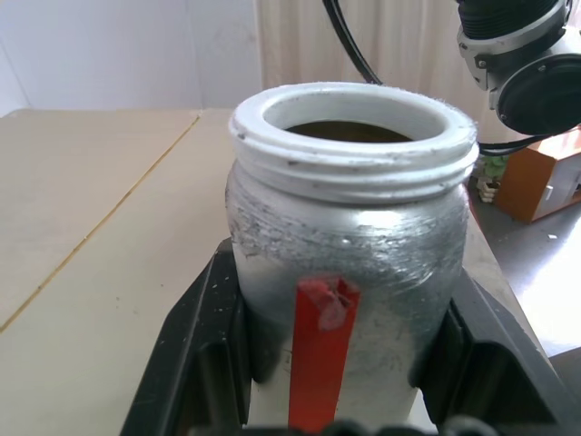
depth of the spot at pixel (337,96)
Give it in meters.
I'd estimate 0.07 meters.
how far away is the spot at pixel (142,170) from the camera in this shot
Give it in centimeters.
That's 45 centimeters.
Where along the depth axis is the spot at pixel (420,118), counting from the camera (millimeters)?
Roughly 65 millimeters.
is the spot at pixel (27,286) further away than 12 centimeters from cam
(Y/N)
Y.
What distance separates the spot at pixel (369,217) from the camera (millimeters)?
53 millimeters or so.
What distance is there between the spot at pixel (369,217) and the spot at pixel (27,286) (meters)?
0.33 meters or so.
